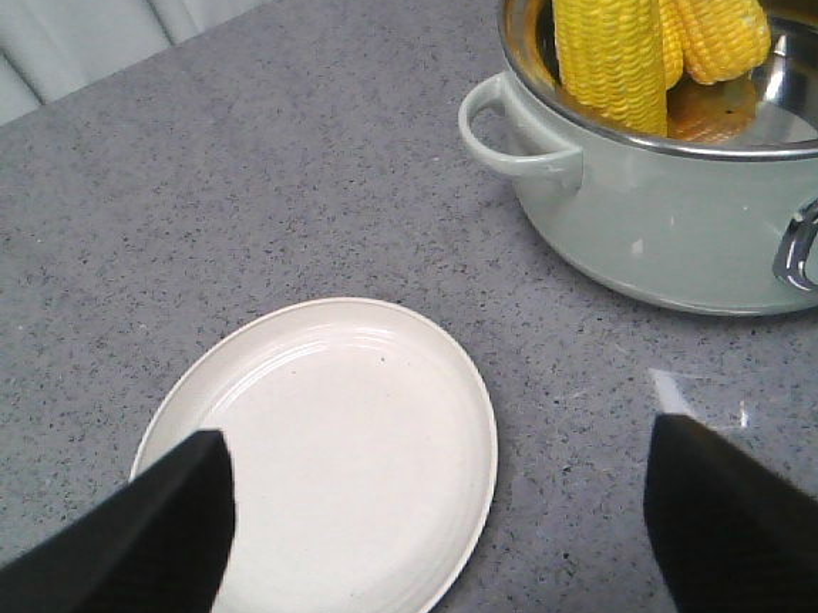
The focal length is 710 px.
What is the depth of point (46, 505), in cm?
41.2
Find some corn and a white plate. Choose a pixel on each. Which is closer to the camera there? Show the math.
Corn: at (605, 19), depth ≈ 29.8 cm
White plate: at (352, 413), depth ≈ 39.5 cm
Depths: 29.8 < 39.5
Closer to the camera: corn
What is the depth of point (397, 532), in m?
0.352
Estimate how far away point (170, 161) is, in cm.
57.1
